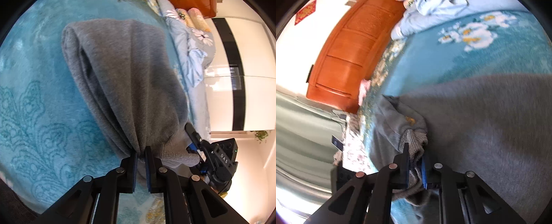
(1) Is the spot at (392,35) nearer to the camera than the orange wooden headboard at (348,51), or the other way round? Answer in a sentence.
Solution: The spot at (392,35) is in front.
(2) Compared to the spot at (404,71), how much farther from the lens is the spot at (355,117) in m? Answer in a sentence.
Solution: The spot at (355,117) sits 0.469 meters further back.
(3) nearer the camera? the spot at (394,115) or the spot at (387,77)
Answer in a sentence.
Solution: The spot at (394,115) is nearer the lens.
